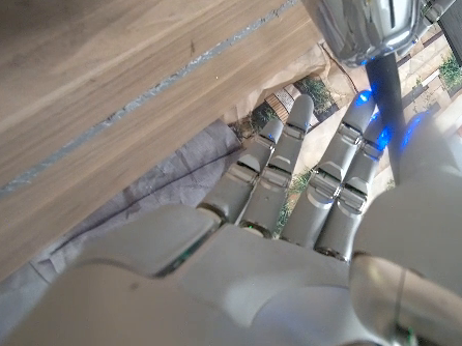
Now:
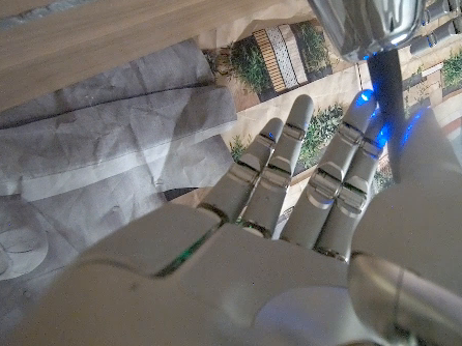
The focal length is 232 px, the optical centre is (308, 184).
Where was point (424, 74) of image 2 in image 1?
[424, 83]
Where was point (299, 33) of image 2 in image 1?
[302, 87]
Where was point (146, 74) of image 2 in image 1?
[188, 156]
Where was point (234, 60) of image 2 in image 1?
[254, 124]
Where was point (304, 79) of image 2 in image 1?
[315, 121]
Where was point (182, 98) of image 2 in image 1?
[219, 167]
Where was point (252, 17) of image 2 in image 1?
[261, 87]
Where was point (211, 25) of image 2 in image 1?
[231, 103]
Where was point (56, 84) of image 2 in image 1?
[124, 183]
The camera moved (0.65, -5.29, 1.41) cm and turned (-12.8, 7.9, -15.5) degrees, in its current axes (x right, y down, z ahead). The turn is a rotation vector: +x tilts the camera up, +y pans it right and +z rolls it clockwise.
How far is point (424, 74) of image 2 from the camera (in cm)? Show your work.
Same point in image 1: (424, 83)
Lens distortion: small, but non-square pixels can throw off triangulation
Estimated depth ≈ 71.7 cm
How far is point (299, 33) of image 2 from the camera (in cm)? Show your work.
Same point in image 1: (302, 87)
Lens distortion: small, but non-square pixels can throw off triangulation
Estimated depth ≈ 51.7 cm
